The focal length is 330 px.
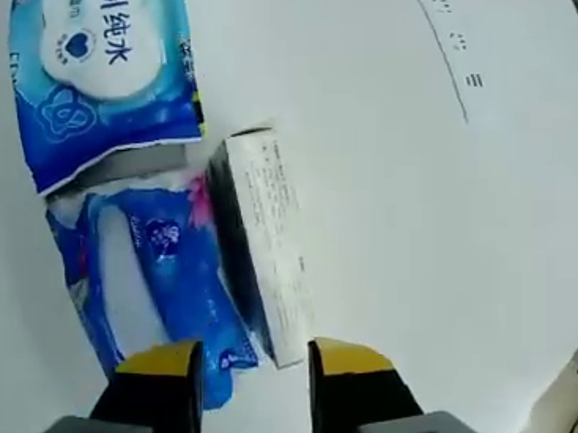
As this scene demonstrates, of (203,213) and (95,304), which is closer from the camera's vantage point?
(95,304)

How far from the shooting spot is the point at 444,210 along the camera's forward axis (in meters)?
0.27

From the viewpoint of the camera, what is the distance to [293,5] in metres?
0.22

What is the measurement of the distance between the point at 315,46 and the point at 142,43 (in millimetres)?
128

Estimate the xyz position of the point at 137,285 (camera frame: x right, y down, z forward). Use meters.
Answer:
(-0.068, 0.032, 0.138)

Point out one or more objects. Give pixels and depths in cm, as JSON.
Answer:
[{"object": "small white carton", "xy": [270, 238], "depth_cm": 15.2}, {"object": "blue wipes pack", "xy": [109, 46], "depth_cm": 14.7}, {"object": "table", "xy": [411, 188], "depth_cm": 25.3}]

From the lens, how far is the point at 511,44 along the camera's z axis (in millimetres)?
311

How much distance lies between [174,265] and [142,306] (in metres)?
0.03

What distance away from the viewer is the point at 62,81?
13.9 cm

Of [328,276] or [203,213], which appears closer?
[203,213]

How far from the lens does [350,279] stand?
23.8 cm

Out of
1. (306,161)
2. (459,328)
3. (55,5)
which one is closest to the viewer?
(55,5)

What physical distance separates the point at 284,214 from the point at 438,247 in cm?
17.4

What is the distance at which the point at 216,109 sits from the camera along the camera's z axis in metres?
0.20

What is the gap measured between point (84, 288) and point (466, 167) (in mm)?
308

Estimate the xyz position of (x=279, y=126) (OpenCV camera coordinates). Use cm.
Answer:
(-0.6, -6.0, 21.7)

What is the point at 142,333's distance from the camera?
0.449 feet

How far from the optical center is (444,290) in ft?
0.89
